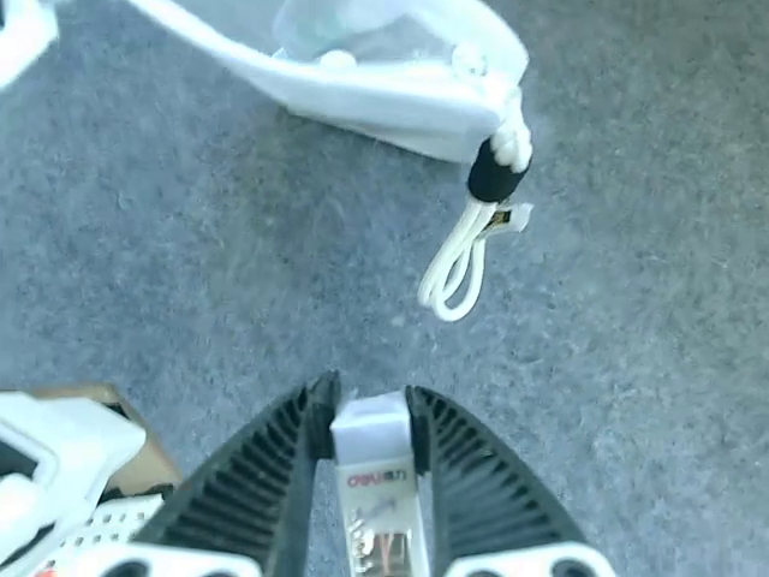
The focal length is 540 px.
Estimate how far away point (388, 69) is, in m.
0.148
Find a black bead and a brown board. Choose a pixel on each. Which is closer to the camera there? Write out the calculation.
Black bead: pixel (493, 180), depth ≈ 19.3 cm
Brown board: pixel (149, 464), depth ≈ 29.6 cm
Compare the depths: 19.3 < 29.6
Closer: black bead
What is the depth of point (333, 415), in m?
0.119
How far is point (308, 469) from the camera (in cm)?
10.6
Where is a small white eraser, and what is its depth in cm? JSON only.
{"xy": [375, 451], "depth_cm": 11.6}
